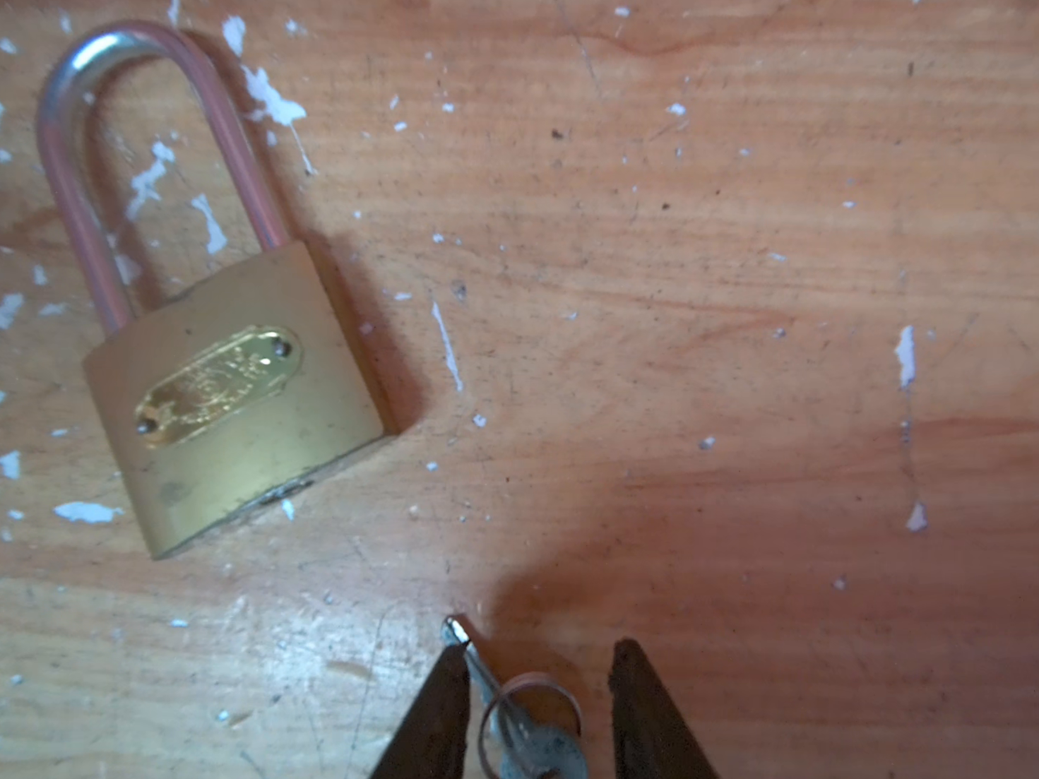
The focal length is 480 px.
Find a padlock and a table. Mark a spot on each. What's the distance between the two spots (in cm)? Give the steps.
Padlock: pixel (232, 397), depth ≈ 9.9 cm
Table: pixel (835, 279), depth ≈ 11.0 cm
Gap across the image ≈ 13.5 cm
Depth gap = 11.0 - 9.9 = 1.1 cm
Distance = sqrt(gap across the image^2 + depth gap^2) = sqrt(13.5^2 + 1.1^2) = 13.5 cm
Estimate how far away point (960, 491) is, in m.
0.105
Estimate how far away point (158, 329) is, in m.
0.101
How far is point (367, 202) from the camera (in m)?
0.118
